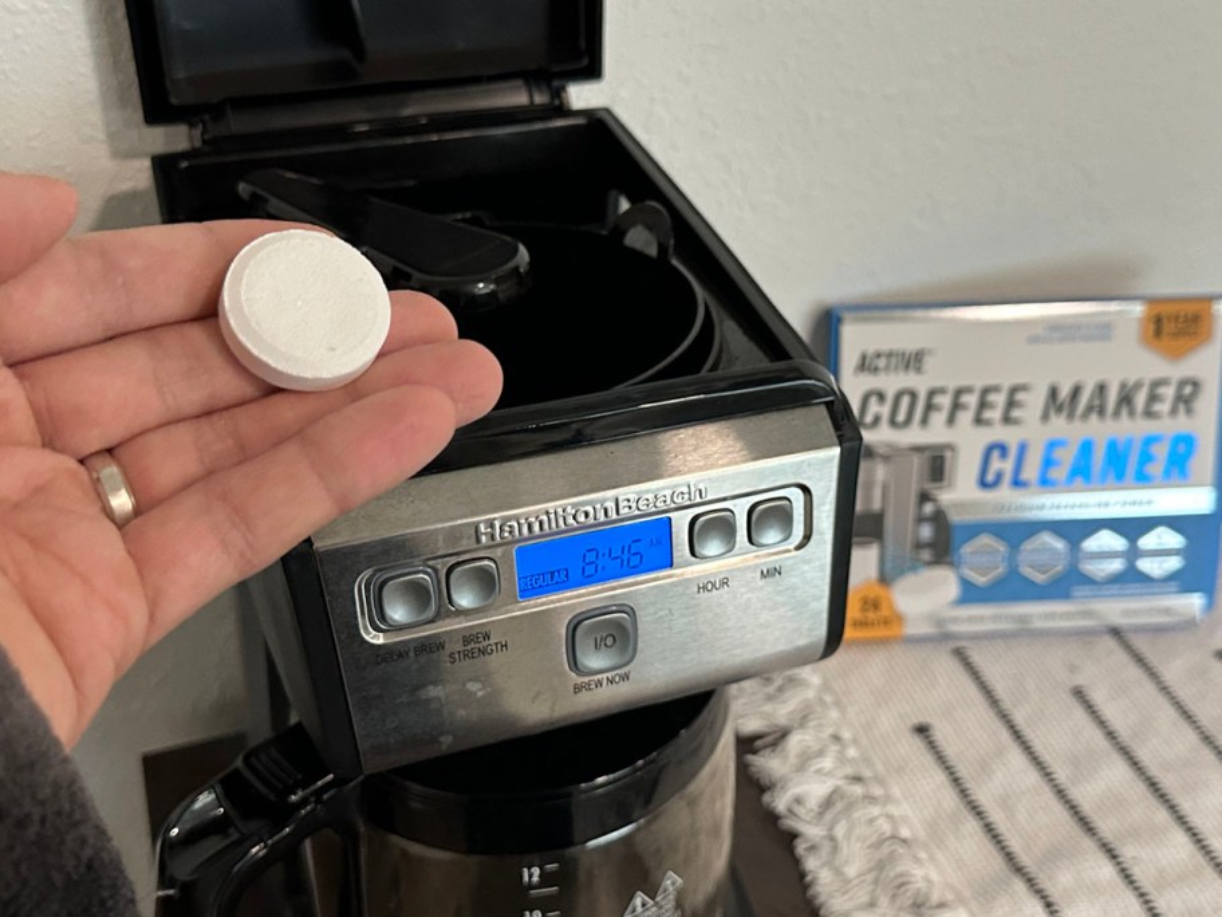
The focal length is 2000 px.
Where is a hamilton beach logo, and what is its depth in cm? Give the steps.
Pixel: (586, 512)
Edge pixels: (476, 534), (706, 491)
Span in pixels = √((706 - 476)² + (534 - 491)²) = 234 px
True span ≈ 7.2 cm
Distance from the camera = focal length · true span / span in pixels = 2000 · 7.2 / 234 = 61.5 cm
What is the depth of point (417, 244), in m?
0.693
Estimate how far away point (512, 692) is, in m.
0.633
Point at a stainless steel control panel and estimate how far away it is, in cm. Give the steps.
Pixel: (583, 582)
Edge pixels: (338, 650), (832, 506)
Span in pixels = √((832 - 338)² + (650 - 506)²) = 515 px
True span ≈ 16.1 cm
Distance from the camera = focal length · true span / span in pixels = 2000 · 16.1 / 515 = 62.5 cm
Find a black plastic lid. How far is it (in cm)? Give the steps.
Pixel: (551, 780)
Edge pixels: (374, 823), (720, 738)
Span in pixels = √((720 - 374)² + (823 - 738)²) = 356 px
True span ≈ 12.1 cm
Distance from the camera = focal length · true span / span in pixels = 2000 · 12.1 / 356 = 68.0 cm
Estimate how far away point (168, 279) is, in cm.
64.5
